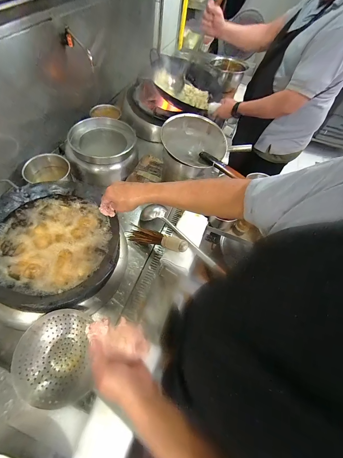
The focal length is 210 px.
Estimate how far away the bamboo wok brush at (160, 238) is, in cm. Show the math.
Opposite edges: (128, 232), (187, 248)
Physical span across the line of sight ~ 25.0 cm
Span in pixels = sqrt((187 - 128)**2 + (248 - 232)**2) = 61 px
Distance = focal length * physical span / span in pixels = 210 * 25.0 / 61 = 86.1 cm
